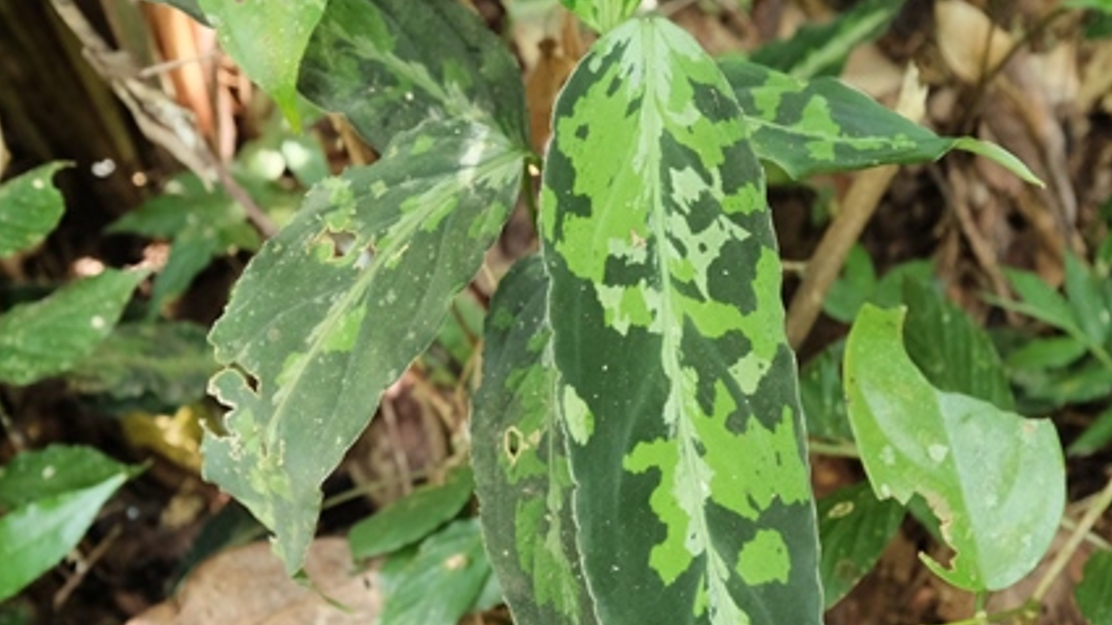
I want to know how far the broad green leaf @ (x=692, y=451) is from the camera.
Answer: 10.9 inches
the depth at the thin stick @ (x=849, y=226)?
Answer: 16.0 inches
How wide should I open the fingers to get around the thin stick @ (x=849, y=226)?
Answer: 0.3 inches
